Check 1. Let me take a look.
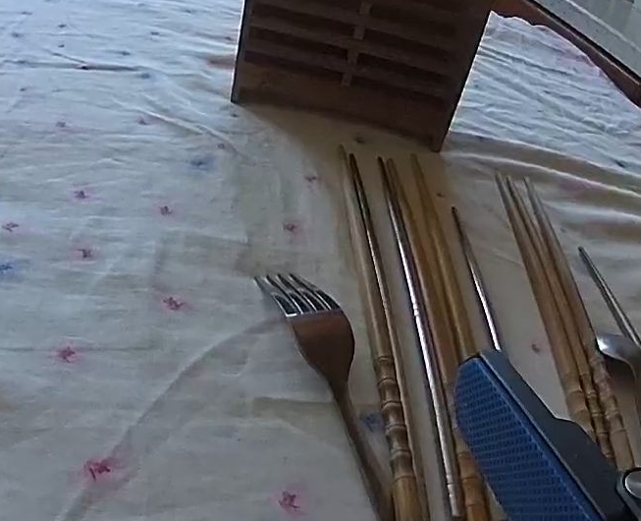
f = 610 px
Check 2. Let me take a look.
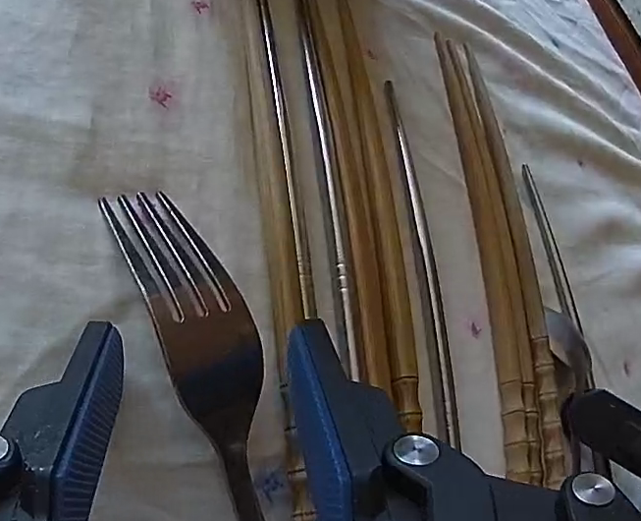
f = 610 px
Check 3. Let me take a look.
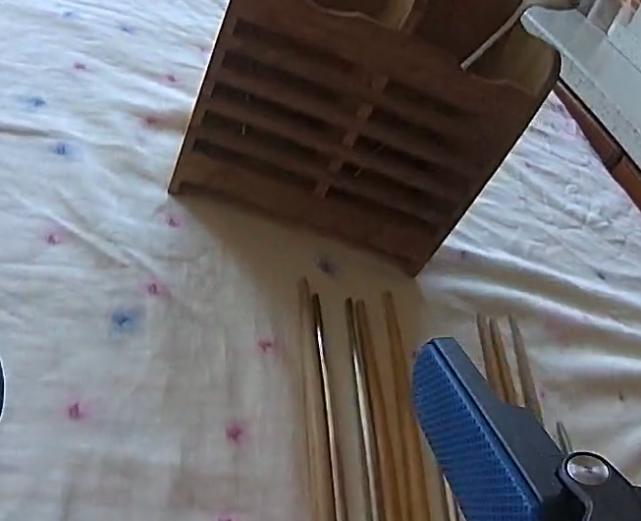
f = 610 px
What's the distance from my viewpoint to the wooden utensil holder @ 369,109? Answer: 256 mm
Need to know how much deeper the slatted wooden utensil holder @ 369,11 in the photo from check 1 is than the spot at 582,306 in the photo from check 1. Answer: 51 mm
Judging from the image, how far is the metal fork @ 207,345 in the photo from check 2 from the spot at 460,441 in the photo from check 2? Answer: 92 mm
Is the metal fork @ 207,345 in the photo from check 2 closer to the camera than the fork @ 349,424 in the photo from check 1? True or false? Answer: True
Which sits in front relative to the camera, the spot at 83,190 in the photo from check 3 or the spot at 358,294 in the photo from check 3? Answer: The spot at 83,190 in the photo from check 3
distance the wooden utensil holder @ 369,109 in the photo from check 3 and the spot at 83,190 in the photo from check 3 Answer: 131 mm
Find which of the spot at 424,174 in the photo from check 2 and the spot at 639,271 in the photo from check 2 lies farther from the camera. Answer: The spot at 639,271 in the photo from check 2
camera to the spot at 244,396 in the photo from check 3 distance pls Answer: 224 mm
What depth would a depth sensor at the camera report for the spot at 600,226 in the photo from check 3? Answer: 482 mm
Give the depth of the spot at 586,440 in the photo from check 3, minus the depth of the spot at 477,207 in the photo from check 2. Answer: 65 mm
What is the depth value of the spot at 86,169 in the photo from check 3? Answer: 264 mm
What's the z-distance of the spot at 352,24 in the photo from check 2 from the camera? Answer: 229 mm
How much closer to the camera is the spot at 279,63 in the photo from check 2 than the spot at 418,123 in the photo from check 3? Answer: 66 mm
